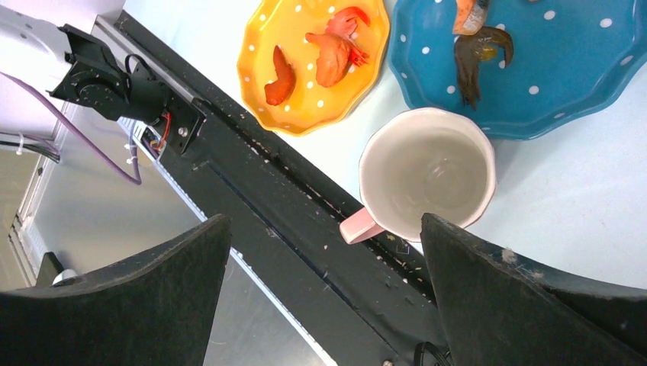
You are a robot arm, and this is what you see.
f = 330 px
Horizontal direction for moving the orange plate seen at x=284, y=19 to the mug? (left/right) right
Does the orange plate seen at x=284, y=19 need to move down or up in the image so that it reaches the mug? down
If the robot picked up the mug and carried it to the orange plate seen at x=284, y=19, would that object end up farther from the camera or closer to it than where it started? farther
